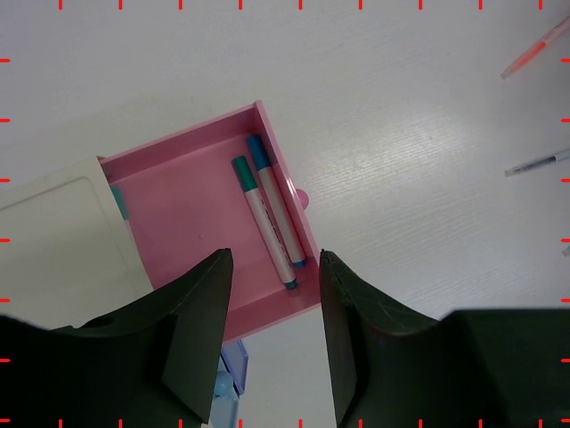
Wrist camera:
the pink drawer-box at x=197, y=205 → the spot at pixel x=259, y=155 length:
6.9 cm
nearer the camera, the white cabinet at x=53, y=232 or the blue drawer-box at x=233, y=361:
the white cabinet
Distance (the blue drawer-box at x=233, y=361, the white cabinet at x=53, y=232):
19.7 cm
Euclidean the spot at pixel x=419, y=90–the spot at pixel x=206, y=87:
23.9 cm
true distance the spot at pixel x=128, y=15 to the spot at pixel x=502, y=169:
45.4 cm
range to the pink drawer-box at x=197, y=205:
30.3 cm
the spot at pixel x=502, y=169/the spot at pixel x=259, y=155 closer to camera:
the spot at pixel x=259, y=155
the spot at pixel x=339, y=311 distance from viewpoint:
9.3 cm
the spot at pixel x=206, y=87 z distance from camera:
38.2 cm
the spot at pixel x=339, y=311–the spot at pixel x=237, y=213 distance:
22.1 cm
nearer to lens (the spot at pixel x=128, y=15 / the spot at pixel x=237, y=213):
the spot at pixel x=237, y=213
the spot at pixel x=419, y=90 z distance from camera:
39.3 cm
